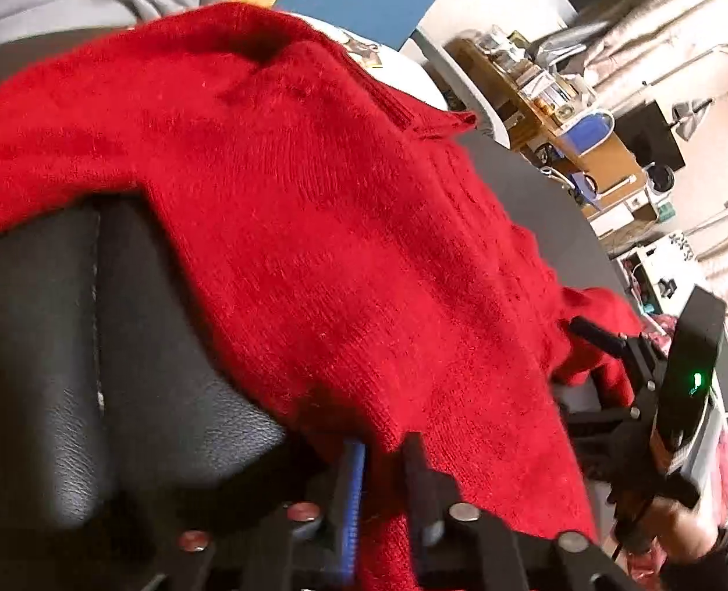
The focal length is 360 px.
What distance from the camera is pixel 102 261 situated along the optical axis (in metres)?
0.129

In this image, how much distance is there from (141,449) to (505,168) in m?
0.541

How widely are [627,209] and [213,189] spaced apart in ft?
8.569

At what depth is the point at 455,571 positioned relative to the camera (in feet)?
0.193

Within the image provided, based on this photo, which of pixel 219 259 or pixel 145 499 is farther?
pixel 219 259

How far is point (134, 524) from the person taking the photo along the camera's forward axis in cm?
9.0

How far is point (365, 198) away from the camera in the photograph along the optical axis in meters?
0.178

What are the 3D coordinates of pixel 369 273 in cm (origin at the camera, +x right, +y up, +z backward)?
(0.3, 1.0, -16.1)

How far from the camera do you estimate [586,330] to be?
0.253 meters

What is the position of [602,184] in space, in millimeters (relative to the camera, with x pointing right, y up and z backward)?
(1478, 762, -1834)

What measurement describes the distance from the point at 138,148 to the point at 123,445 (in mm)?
142

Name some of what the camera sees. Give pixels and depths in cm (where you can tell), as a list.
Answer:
- red knit sweater [303, 221]: 16.6 cm
- black table [29, 349]

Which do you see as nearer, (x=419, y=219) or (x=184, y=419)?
(x=184, y=419)

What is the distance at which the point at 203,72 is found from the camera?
196 mm

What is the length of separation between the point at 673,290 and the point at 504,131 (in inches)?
102.40

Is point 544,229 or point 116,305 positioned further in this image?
point 544,229

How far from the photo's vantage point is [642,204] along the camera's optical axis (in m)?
1.870

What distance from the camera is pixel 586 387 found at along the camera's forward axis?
11.92 inches
